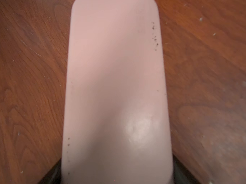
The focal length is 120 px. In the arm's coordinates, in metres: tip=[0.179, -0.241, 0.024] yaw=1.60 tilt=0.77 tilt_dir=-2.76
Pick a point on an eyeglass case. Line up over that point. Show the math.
Eyeglass case: at (117, 68)
Spot straight below the gripper: (124, 148)
Error right in the picture ≈ 0.002 m
Error up in the picture ≈ 0.062 m
Picture right, in the arm's axes = (cos(yaw), sin(yaw)) = (cos(1.60), sin(1.60)) = (-0.029, 1.000)
Picture up, in the arm's axes = (-sin(yaw), cos(yaw)) = (-1.000, -0.029)
Move = error right × picture right + error up × picture up = 0.002 × (-0.029, 1.000) + 0.062 × (-1.000, -0.029) = (-0.062, 0.000) m
New position = tip + move = (0.179, -0.241) + (-0.062, 0.000) = (0.117, -0.241) m
Length of the move = √((-0.062)² + 0.000²) = 0.062 m
Lined up before moving (within 0.02 m)? 0.062 ≥ 0.02, so no
